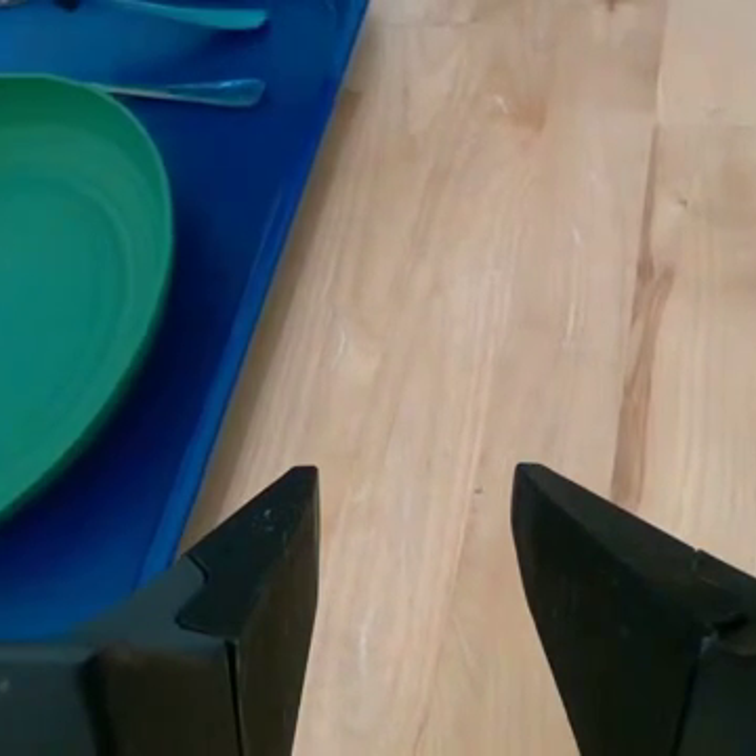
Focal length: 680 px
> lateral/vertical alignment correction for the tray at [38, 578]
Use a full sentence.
To aim the arm at the tray, jog it 13.7 centimetres left and 10.9 centimetres down.
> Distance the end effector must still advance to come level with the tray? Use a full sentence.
The forward distance from the fingertips along the approach axis to the tray is 13.1 centimetres.
